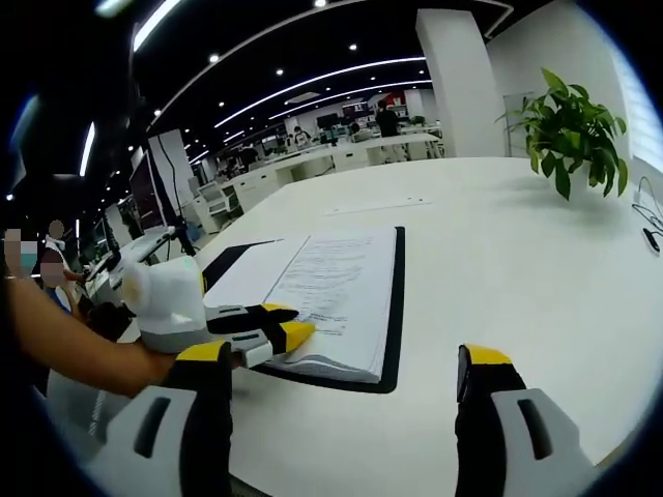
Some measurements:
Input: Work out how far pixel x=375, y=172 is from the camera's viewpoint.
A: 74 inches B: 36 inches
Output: B
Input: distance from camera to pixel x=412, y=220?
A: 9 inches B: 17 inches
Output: B
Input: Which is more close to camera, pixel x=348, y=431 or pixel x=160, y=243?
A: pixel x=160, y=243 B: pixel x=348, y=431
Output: B
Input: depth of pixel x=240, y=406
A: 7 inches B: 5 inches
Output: A
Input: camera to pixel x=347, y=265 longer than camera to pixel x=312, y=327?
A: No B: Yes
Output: B
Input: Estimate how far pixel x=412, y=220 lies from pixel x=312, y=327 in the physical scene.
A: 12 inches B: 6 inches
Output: A
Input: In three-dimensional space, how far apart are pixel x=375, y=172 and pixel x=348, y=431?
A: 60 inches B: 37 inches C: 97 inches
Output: B
